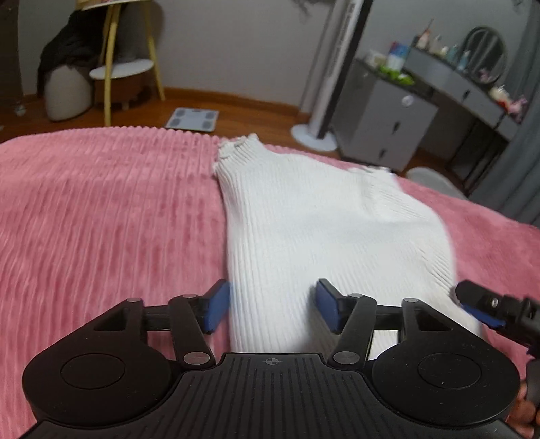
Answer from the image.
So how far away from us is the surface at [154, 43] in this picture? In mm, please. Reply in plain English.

About 1169 mm from the camera.

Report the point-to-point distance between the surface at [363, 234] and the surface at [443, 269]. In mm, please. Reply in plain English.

It's about 81 mm.

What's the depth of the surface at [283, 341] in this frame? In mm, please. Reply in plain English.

120 mm.

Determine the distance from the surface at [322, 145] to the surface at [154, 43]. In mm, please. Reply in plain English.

About 1230 mm apart.

